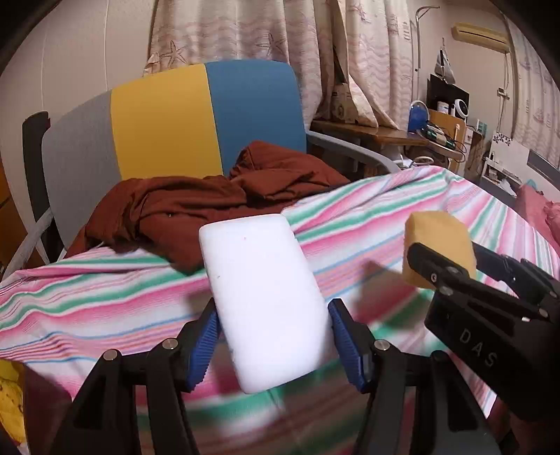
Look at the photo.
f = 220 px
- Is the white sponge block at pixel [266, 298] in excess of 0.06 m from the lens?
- yes
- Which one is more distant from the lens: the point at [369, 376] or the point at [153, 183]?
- the point at [153, 183]
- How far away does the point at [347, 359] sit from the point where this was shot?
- 0.079 m
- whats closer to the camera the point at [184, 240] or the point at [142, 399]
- the point at [142, 399]
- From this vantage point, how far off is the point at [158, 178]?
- 0.215 m
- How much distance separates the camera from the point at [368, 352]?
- 0.070 m
